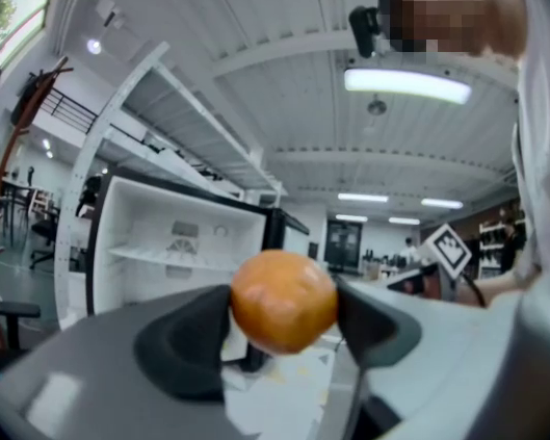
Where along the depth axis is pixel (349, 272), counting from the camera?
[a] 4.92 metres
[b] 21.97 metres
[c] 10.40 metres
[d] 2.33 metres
[a] 4.92 metres

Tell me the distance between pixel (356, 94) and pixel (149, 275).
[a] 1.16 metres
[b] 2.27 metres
[b] 2.27 metres

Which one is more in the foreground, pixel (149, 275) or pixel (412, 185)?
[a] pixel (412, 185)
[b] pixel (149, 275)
[b] pixel (149, 275)

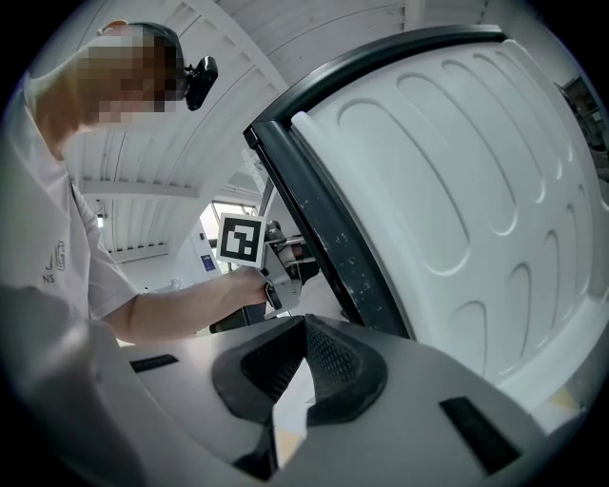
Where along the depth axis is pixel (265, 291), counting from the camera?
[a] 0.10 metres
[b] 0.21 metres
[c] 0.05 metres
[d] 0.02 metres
[b] 0.21 metres

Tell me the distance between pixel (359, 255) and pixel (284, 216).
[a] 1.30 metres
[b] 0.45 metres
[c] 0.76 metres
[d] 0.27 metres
[d] 0.27 metres

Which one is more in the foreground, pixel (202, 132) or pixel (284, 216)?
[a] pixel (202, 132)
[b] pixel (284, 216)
[b] pixel (284, 216)

